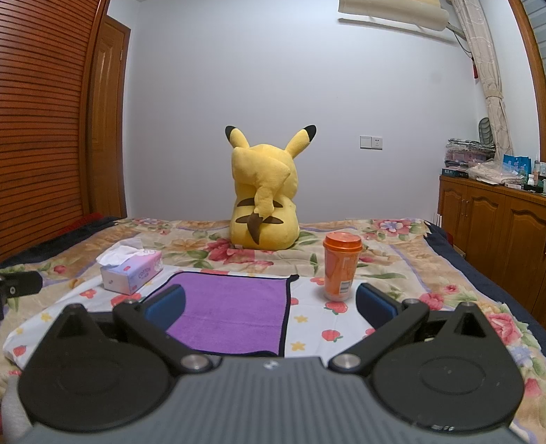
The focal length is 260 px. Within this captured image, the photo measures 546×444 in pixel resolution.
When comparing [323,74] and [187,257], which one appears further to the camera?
[323,74]

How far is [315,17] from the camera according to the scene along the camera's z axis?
1.473 metres

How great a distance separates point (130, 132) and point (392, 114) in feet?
6.662

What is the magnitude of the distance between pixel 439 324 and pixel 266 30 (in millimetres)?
2059

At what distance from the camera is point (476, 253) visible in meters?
1.176

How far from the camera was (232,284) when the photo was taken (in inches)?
22.40

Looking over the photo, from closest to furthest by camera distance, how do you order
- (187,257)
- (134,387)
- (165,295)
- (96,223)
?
1. (134,387)
2. (165,295)
3. (187,257)
4. (96,223)

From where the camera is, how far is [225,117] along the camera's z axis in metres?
1.724

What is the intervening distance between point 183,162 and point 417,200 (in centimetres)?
177.9

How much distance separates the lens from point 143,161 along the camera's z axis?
73.03 inches

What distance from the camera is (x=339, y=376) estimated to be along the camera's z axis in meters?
0.049

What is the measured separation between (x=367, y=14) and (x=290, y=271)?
1952mm

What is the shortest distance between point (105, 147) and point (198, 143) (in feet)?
2.447

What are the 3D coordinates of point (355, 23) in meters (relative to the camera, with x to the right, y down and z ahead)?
(0.627, -1.502, 1.457)

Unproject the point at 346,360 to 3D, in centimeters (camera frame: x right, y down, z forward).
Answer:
(1.8, 3.4, 5.5)

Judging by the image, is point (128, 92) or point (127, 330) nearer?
point (127, 330)

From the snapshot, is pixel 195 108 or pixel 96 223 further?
pixel 195 108

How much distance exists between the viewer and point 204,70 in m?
1.642

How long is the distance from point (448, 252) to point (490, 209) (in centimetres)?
64.3

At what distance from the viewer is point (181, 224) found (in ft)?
3.670

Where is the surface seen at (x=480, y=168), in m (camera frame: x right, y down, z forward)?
(1.287, -0.336, 1.193)

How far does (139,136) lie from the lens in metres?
1.807

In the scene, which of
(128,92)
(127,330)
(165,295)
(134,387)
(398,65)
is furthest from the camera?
(128,92)
